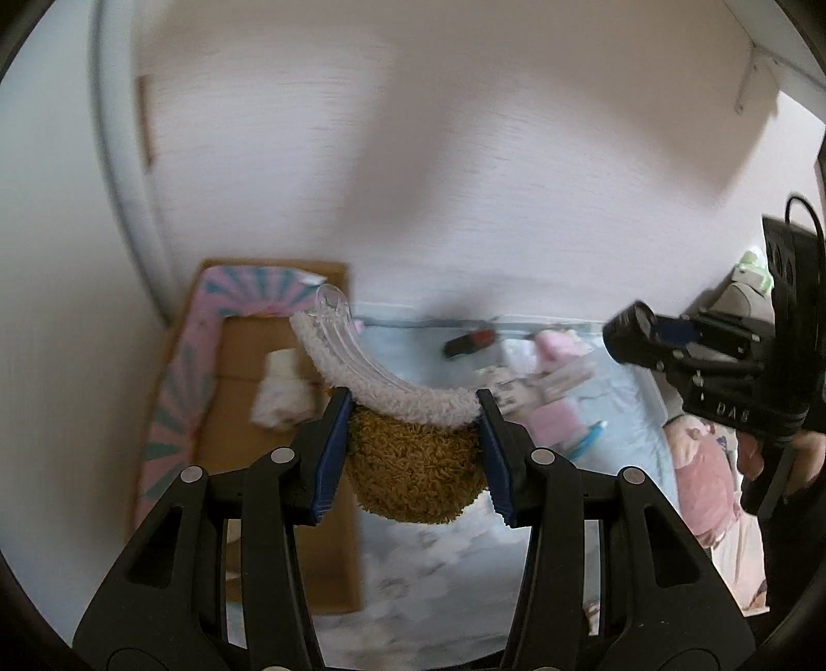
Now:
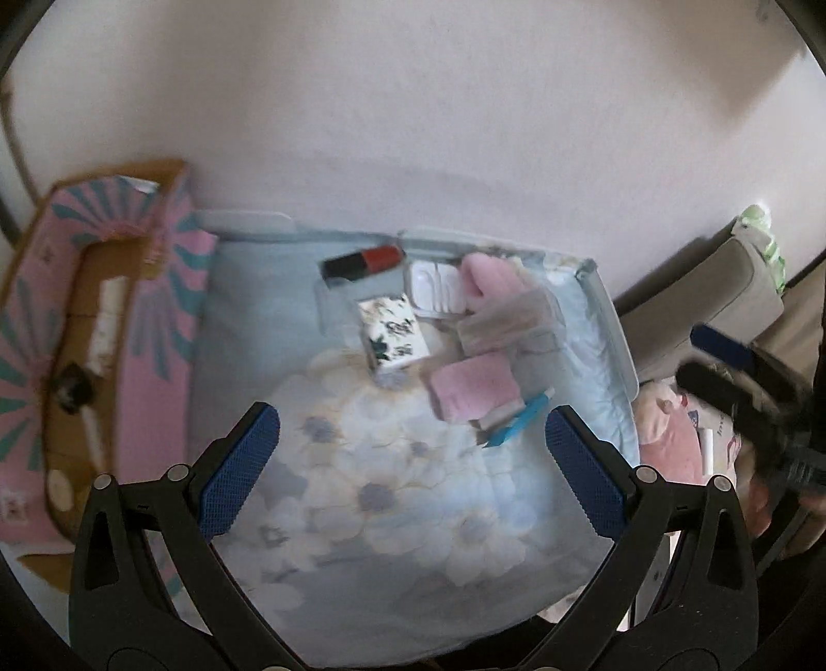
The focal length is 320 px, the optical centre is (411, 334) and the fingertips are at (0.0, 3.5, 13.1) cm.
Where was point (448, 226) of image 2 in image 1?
[524, 312]
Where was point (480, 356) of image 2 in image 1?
[554, 402]
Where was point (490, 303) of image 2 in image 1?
[559, 365]
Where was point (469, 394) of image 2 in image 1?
[552, 426]
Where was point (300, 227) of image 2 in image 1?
[425, 317]
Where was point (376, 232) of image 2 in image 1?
[477, 319]
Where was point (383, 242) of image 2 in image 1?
[482, 326]
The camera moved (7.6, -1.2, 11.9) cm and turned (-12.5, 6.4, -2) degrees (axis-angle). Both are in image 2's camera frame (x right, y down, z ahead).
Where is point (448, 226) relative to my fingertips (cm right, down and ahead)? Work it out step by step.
Match in image 1: (524, 312)
Lens distortion: too large to triangulate
Depth by eye ≈ 29.6 cm
Right of the camera ≈ 3.6 cm
Down from the camera ≈ -10.5 cm
From the fingertips = (right, down, depth) − fingertips = (3.6, -10.5, 29.6) − (0.0, 3.5, 13.1) = (3.6, -14.0, 16.5) cm
Between the fingers? no
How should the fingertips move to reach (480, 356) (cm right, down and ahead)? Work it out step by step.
Match in image 1: (554, 402)
Lens distortion: too large to triangulate
Depth by eye ≈ 25.7 cm
Right of the camera = (x − centre x) × depth ÷ focal length = (480 − 411) × 25.7 ÷ 320 = 5.5 cm
Down from the camera = (y − centre y) × depth ÷ focal length = (356 − 334) × 25.7 ÷ 320 = 1.8 cm
From the fingertips = (right, down, depth) − fingertips = (5.5, 1.8, 25.7) − (0.0, 3.5, 13.1) = (5.5, -1.7, 12.6) cm
Between the fingers? no
